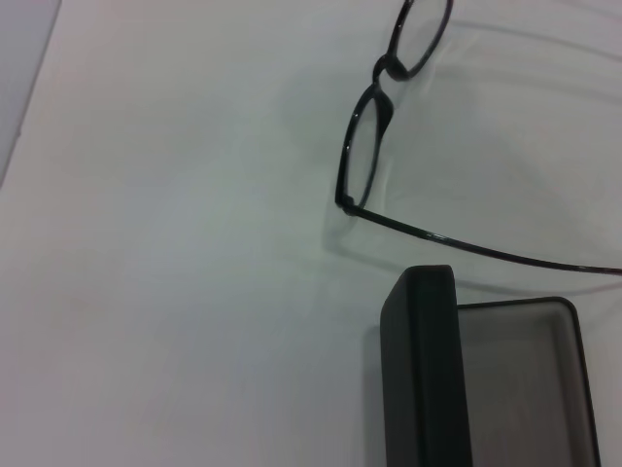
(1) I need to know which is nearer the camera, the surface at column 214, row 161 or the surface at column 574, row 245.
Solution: the surface at column 574, row 245
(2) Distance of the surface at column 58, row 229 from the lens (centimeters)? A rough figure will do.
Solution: 36 cm
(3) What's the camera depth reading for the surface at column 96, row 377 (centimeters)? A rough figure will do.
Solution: 32 cm
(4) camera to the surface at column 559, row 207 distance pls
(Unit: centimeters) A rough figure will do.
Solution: 28 cm
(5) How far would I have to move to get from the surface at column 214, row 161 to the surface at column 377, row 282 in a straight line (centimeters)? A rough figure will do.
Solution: 12 cm
